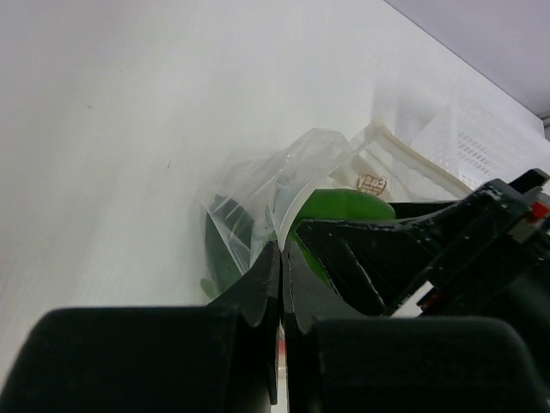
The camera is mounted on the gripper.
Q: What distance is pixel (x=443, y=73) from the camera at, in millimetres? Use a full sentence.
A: Pixel (x=443, y=73) sits 615 mm from the camera.
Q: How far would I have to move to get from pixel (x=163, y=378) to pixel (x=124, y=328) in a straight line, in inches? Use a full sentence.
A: The Euclidean distance from pixel (x=163, y=378) to pixel (x=124, y=328) measures 0.3 in.
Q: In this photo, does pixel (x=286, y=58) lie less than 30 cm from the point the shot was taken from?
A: No.
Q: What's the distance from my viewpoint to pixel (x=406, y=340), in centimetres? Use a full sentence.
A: Relative to the camera, pixel (x=406, y=340) sits at a depth of 3.2 cm.
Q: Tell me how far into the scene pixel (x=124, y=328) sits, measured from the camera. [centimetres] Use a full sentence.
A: The range from the camera to pixel (x=124, y=328) is 3.3 cm.
